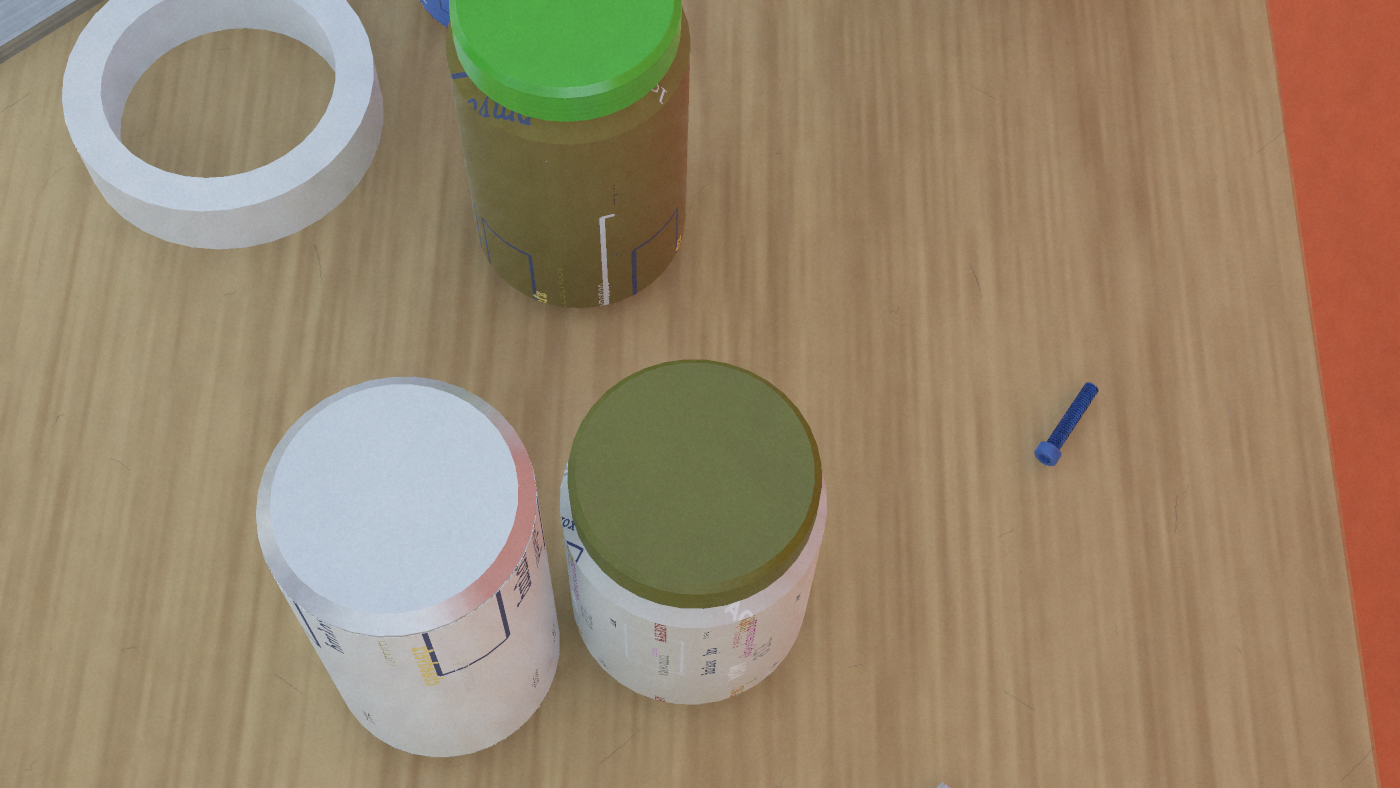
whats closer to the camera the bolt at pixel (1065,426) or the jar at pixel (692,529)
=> the jar
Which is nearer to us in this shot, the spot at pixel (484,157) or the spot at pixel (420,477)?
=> the spot at pixel (420,477)
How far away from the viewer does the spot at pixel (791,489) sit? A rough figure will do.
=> 0.45 m
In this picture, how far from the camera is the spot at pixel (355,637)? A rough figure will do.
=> 0.42 m
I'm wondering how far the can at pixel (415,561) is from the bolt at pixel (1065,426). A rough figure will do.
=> 0.23 m
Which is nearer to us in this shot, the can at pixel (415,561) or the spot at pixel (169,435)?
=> the can at pixel (415,561)
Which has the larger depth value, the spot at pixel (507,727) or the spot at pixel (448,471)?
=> the spot at pixel (507,727)
